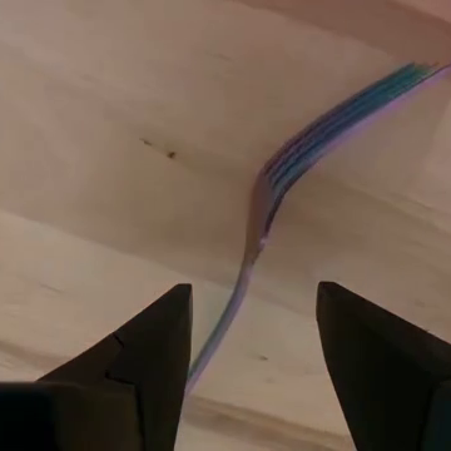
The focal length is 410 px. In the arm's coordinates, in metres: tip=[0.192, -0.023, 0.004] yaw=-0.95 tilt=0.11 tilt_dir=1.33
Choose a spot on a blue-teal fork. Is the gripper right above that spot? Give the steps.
Blue-teal fork: at (261, 226)
Where the gripper would land: (259, 274)
Offset right in the image ≈ 0.000 m
Offset up in the image ≈ 0.016 m
Image right, in the arm's axes = (cos(yaw), sin(yaw)) = (cos(-0.95), sin(-0.95)) = (0.582, -0.813)
Image up, in the arm's axes = (-sin(yaw), cos(yaw)) = (0.813, 0.582)
Move = offset right × image right + offset up × image up = 0.000 × (0.582, -0.813) + 0.016 × (0.813, 0.582) = (0.013, 0.009) m
Goal = tip + move = (0.192, -0.023) + (0.013, 0.009) = (0.205, -0.014) m
Distance to move = √(0.013² + 0.009²) = 0.016 m
Lined up (within 0.02 m)? 0.016 < 0.02, so yes
